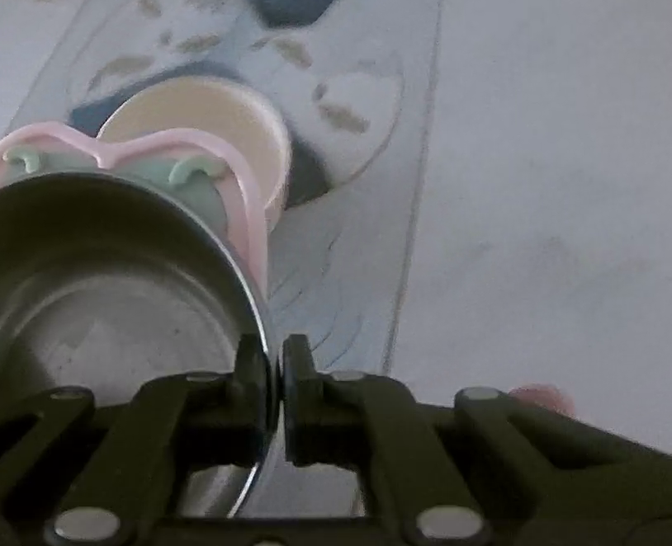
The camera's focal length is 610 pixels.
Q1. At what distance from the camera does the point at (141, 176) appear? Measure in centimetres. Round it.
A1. 16 centimetres.

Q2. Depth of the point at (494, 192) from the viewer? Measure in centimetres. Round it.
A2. 40 centimetres.

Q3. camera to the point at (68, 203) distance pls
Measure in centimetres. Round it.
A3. 16 centimetres.

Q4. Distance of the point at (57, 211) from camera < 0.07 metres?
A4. No.

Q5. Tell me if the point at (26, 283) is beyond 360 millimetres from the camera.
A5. No.

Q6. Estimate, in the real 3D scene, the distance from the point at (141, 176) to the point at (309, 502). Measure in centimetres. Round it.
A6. 22 centimetres.

